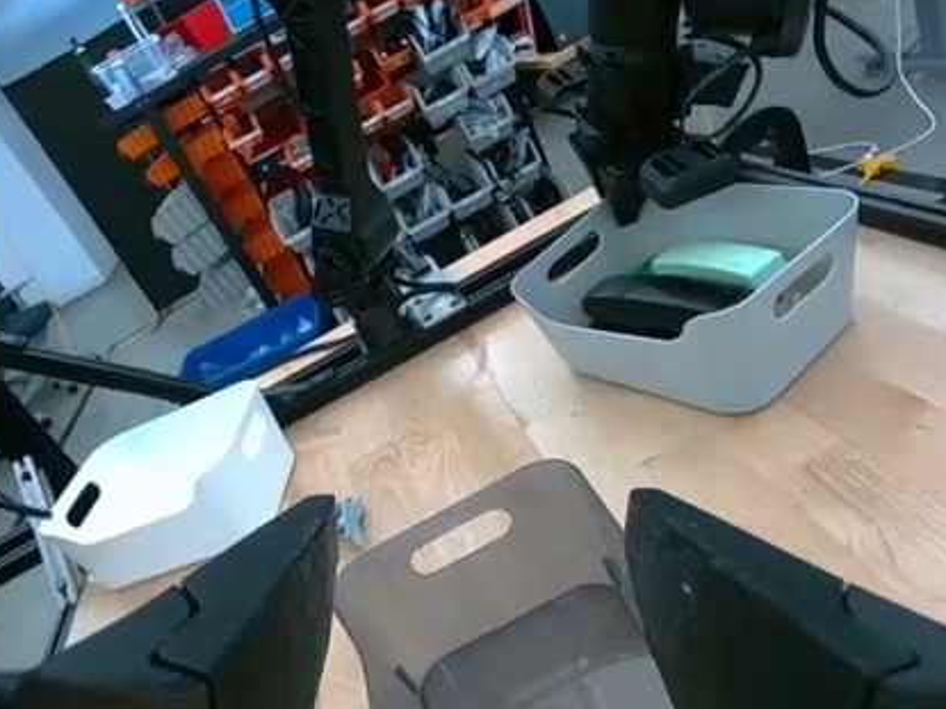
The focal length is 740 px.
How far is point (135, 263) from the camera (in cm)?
435.7
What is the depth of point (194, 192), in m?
2.739
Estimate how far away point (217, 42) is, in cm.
262.3
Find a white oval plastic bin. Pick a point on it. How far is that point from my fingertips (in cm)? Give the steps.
Where the fingertips would meet: at (479, 519), depth ≈ 10.9 cm
White oval plastic bin: at (741, 352), depth ≈ 42.5 cm
Forward = object depth - fingertip depth = 42.5 - 10.9 = 31.6 cm
Right of the fingertips ≈ 18.3 cm
Down from the fingertips ≈ -4.3 cm
Straight-line distance = √(forward² + right² + down²) = √(31.6² + 18.3² + (-4.3)²) = 36.8 cm
